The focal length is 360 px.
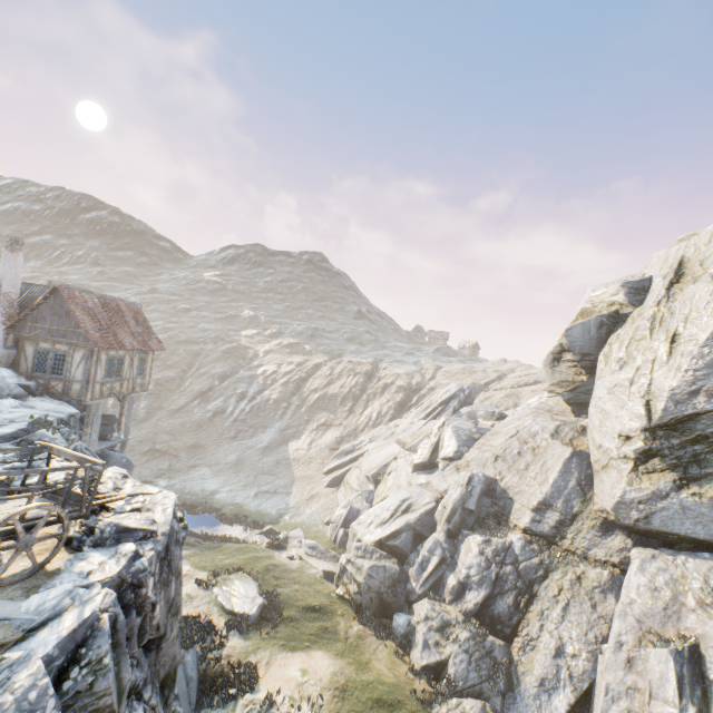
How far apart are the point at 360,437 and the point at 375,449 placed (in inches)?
292

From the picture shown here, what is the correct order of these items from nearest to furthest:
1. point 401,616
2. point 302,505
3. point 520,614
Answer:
point 520,614, point 401,616, point 302,505

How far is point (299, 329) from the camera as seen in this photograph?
7825 cm

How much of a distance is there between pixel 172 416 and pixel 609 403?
4297cm

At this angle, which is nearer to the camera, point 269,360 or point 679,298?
point 679,298

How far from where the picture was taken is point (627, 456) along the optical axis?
1491 centimetres

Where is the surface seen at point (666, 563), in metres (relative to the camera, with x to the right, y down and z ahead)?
(11.57, 7.70, 13.29)

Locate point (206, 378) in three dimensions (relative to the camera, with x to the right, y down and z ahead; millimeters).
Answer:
(-21410, 3104, 50938)

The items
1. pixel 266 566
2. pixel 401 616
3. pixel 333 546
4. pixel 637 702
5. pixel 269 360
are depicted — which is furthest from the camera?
pixel 269 360

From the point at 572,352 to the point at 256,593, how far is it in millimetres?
22404

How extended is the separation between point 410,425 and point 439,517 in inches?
596

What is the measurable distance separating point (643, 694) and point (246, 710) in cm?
1261

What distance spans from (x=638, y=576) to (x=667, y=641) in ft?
7.23

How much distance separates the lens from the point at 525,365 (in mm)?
69688

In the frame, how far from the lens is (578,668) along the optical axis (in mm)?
13398

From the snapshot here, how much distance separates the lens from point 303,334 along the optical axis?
249 feet

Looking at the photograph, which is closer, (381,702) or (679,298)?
(381,702)

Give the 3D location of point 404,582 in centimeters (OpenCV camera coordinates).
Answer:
(258, 1200, 1897)

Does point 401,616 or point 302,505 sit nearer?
point 401,616

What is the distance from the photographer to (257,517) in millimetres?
28703

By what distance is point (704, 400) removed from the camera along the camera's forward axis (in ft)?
42.4

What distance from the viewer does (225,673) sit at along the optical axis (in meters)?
12.8

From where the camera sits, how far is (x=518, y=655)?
583 inches
